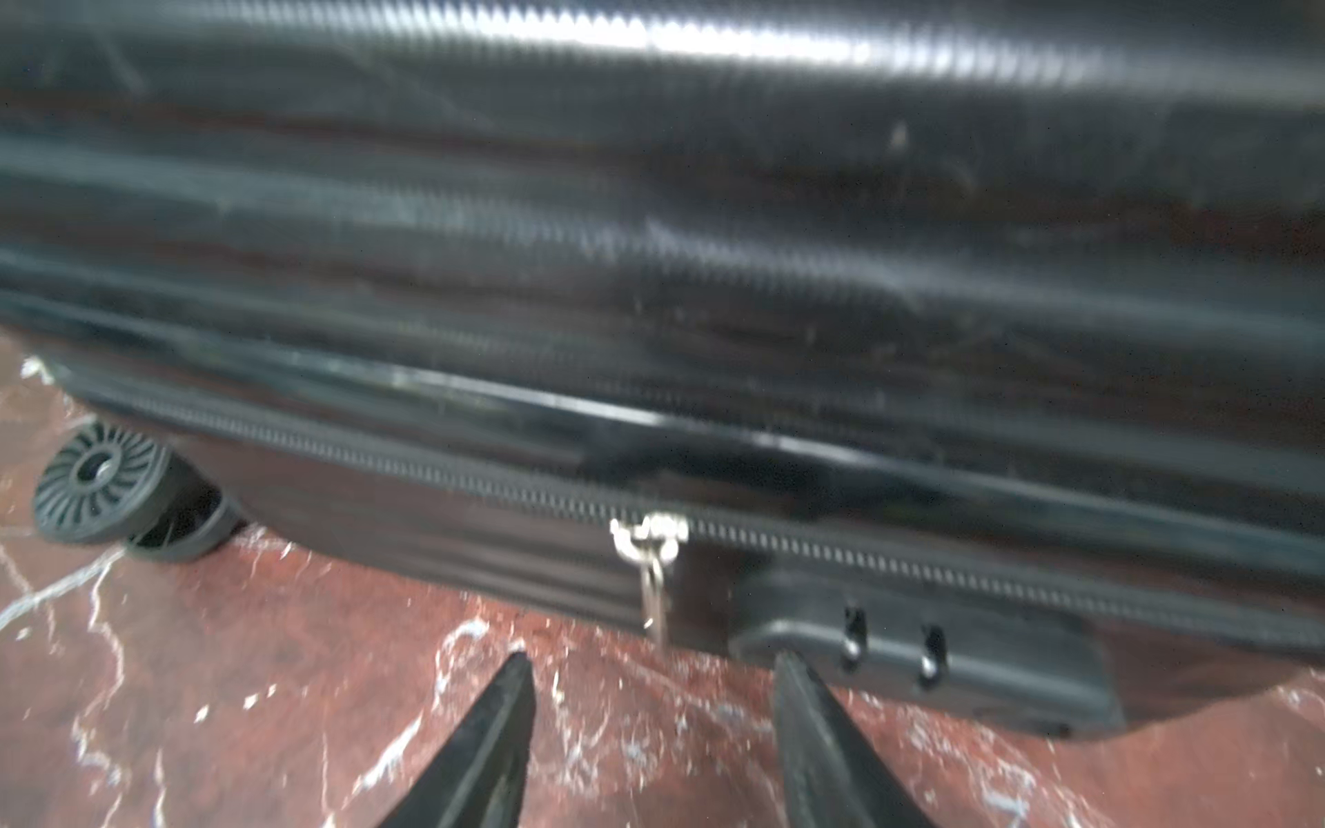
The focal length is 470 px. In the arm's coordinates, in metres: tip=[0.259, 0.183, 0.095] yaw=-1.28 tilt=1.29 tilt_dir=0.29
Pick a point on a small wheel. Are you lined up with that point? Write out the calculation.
Small wheel: at (108, 484)
Where the gripper would land if lowered vertically: (651, 777)
Gap right in the image ≈ -0.204 m
Gap up in the image ≈ 0.071 m
Image right, in the arm's axes = (cos(yaw), sin(yaw)) = (cos(-1.28), sin(-1.28)) = (0.287, -0.958)
Image up, in the arm's axes = (-sin(yaw), cos(yaw)) = (0.958, 0.287)
Move = gap right × image right + gap up × image up = -0.204 × (0.287, -0.958) + 0.071 × (0.958, 0.287) = (0.009, 0.216) m
New position = tip + move = (0.259, 0.183) + (0.009, 0.216) = (0.268, 0.399) m
Distance to move = √(0.009² + 0.216²) = 0.216 m
Lined up (within 0.02 m)? 0.216 ≥ 0.02, so no
